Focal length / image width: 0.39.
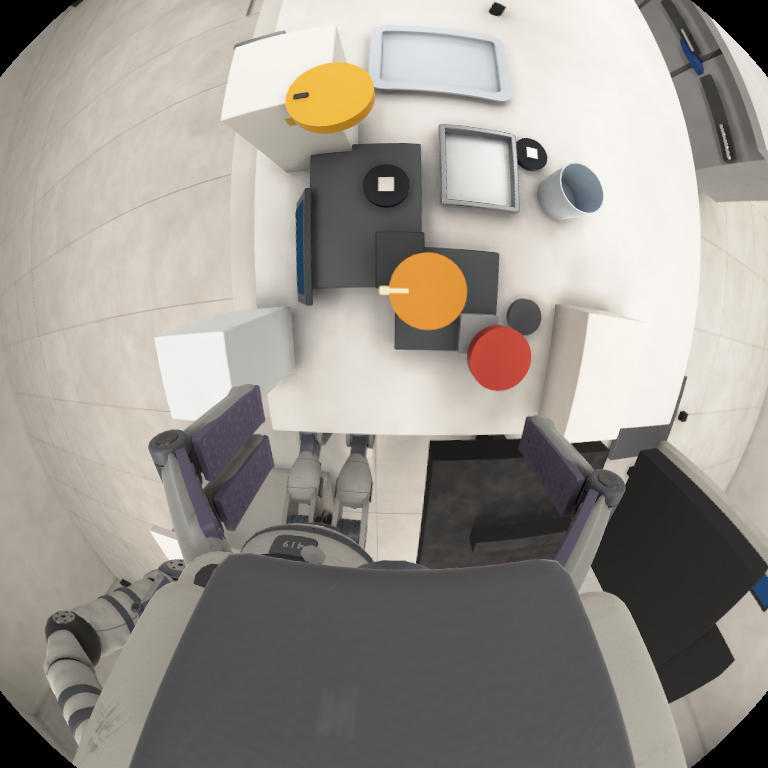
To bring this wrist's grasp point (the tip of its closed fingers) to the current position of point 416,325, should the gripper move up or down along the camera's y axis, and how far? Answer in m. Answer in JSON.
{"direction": "up", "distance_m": 0.075}

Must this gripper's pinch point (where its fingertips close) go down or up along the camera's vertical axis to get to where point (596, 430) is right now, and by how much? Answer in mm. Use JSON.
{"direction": "down", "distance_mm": 45}

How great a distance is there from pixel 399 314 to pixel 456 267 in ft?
0.219

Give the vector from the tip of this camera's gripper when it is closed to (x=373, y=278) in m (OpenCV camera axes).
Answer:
(-0.017, -0.142, 0.193)

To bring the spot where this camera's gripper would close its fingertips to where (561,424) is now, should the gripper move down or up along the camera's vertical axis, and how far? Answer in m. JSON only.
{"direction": "down", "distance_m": 0.034}

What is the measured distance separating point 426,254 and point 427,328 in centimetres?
6.7

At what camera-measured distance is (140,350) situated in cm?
129.8

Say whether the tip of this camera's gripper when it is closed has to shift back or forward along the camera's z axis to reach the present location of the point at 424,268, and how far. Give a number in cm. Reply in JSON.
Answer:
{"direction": "forward", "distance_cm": 11.3}

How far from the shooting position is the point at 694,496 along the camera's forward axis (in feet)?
1.516

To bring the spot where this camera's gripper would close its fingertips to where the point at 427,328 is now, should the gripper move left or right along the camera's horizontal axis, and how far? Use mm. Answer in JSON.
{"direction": "right", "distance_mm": 35}

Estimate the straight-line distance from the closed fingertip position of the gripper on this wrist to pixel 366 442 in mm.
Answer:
800

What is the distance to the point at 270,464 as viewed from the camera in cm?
13.6

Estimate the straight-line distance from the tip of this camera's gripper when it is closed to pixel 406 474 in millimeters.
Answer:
1431

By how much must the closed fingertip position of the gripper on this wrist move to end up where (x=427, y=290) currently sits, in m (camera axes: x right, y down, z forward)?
(0.034, -0.104, 0.120)

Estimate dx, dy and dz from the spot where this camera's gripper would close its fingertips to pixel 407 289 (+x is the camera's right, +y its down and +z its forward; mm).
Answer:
(16, -105, 120)

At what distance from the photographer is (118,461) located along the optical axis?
1.639 m

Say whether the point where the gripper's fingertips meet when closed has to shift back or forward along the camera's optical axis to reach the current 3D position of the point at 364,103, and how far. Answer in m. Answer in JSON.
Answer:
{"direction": "forward", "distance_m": 0.019}

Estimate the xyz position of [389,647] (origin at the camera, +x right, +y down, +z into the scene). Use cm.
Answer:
(0.0, 1.7, 1.4)

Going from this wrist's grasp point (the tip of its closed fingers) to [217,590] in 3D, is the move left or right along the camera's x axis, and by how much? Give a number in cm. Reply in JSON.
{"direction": "left", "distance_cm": 1.8}

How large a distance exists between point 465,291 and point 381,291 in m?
0.075
